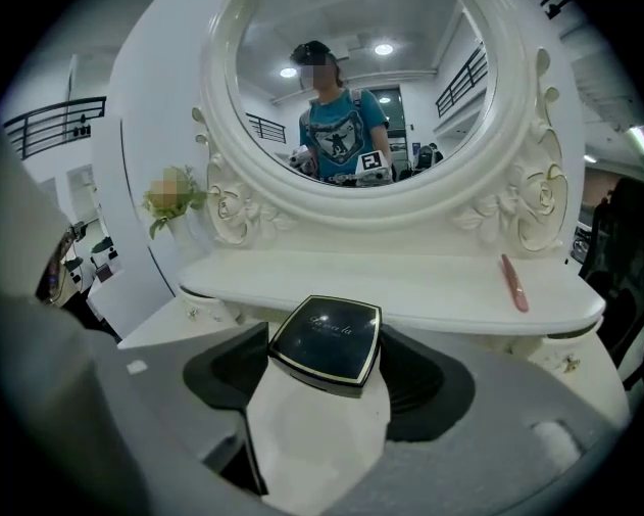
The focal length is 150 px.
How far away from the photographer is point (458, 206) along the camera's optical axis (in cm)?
14.7

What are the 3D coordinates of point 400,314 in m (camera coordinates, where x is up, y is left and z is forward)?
(-0.050, -0.070, 0.125)

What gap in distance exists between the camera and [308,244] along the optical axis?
0.837 ft

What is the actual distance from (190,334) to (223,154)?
342 millimetres

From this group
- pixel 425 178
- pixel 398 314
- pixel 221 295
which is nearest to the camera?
pixel 398 314

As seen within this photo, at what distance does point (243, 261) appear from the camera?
0.277 metres

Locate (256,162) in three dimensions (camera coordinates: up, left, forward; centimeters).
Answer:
(14.4, 10.0, 20.2)

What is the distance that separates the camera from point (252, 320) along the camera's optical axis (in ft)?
0.833

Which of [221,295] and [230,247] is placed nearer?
[221,295]

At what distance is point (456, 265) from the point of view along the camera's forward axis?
16.6cm

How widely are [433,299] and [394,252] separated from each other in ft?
0.299

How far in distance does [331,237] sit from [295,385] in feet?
0.680

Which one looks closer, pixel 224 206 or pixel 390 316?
pixel 390 316

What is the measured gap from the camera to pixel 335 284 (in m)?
0.179

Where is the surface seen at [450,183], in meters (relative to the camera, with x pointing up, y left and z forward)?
(0.085, -0.149, 0.136)

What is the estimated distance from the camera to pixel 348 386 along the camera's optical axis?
77mm

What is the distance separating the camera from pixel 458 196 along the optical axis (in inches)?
5.43

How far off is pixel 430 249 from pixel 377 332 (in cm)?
15.5

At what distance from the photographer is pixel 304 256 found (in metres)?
0.257

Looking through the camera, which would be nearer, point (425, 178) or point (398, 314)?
point (398, 314)

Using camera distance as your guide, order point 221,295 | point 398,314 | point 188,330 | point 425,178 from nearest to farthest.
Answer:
1. point 398,314
2. point 425,178
3. point 221,295
4. point 188,330

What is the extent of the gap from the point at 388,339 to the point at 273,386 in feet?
0.534

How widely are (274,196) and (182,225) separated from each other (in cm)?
28.6
